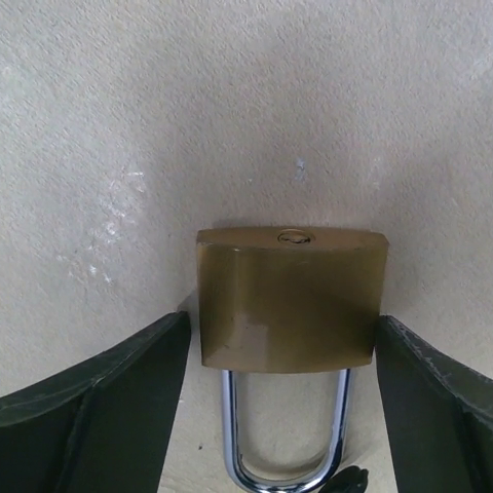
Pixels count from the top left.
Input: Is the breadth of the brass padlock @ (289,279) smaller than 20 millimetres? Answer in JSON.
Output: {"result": false}
